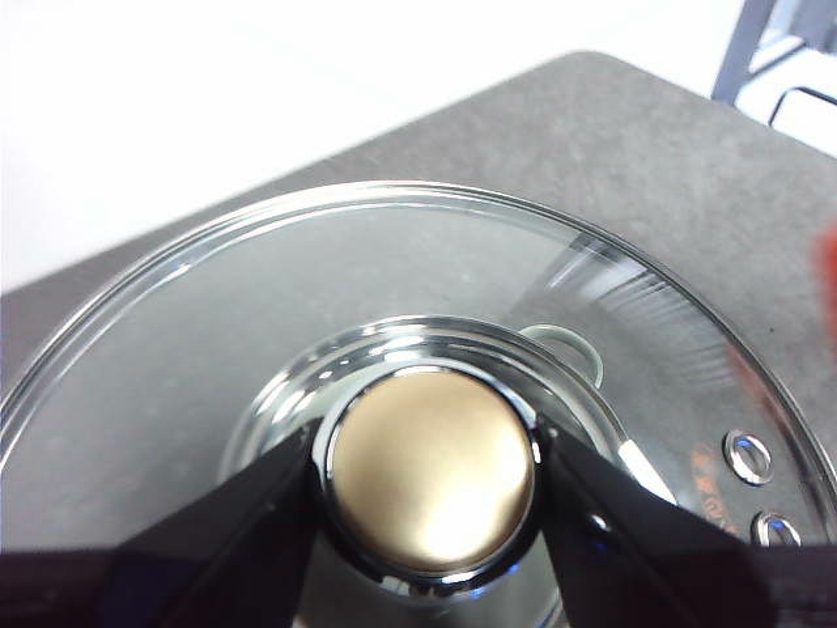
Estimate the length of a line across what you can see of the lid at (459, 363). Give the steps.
Real span ≈ 21.7 cm
Endpoints: (30, 367), (757, 361)
Span in pixels = √((757 − 30)² + (367 − 361)²) = 727 px
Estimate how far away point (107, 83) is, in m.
0.558
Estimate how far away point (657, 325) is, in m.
0.208
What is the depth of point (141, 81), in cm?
57.9
